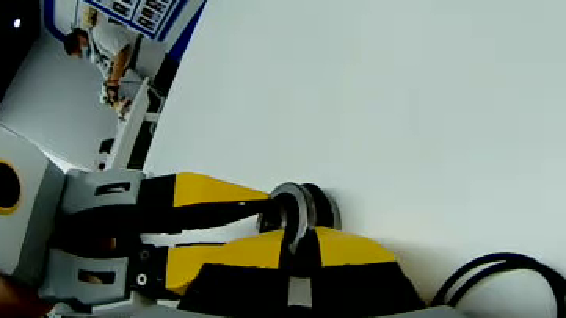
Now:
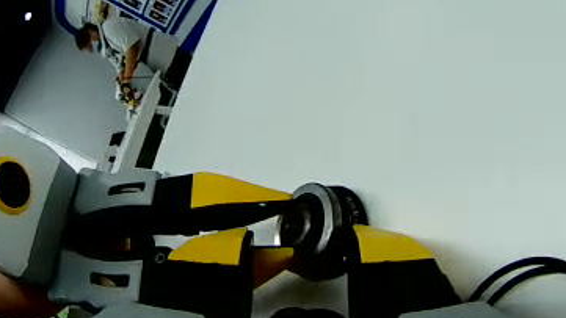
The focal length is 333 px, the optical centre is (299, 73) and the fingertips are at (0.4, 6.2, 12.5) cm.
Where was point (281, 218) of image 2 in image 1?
[261, 216]
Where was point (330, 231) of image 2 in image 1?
[305, 229]
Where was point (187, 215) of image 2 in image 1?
[170, 214]
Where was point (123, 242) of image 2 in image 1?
[109, 240]
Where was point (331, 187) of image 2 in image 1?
[306, 185]
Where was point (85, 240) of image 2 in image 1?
[73, 239]
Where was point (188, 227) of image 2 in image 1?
[172, 226]
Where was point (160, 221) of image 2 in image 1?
[145, 220]
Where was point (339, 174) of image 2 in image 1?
[321, 173]
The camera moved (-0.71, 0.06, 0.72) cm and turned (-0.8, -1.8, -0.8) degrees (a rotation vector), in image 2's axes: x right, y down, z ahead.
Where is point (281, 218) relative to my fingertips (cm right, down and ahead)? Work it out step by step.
Match in image 1: (261, 216)
Lens distortion: too large to triangulate
Estimated depth: about 14.0 cm
Right of the camera: about -0.8 cm
Down from the camera: about 6.5 cm
Offset = (right, down, depth) - fingertips = (-0.8, 6.5, 14.0) - (0.4, 6.2, 12.5) = (-1.2, 0.3, 1.5) cm
Is that point where the fingertips would close? maybe
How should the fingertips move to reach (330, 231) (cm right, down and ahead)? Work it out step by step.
Match in image 1: (305, 229)
Lens distortion: too large to triangulate
Estimated depth: about 11.3 cm
Right of the camera: about 1.2 cm
Down from the camera: about 5.9 cm
Offset = (right, down, depth) - fingertips = (1.2, 5.9, 11.3) - (0.4, 6.2, 12.5) = (0.8, -0.3, -1.2) cm
Is that point where the fingertips would close? yes
